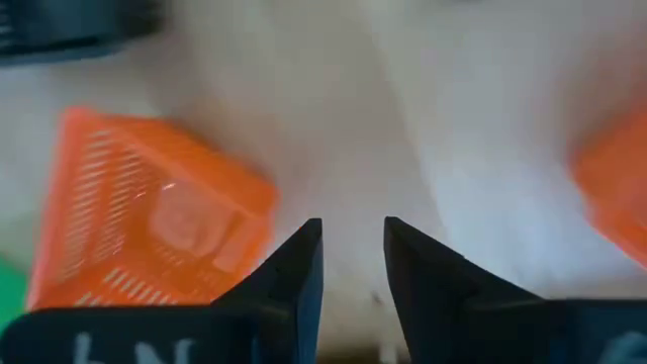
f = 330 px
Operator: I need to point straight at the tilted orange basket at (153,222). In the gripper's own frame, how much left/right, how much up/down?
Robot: left 0.134 metres, down 0.055 metres
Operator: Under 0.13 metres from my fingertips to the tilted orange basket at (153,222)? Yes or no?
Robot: no
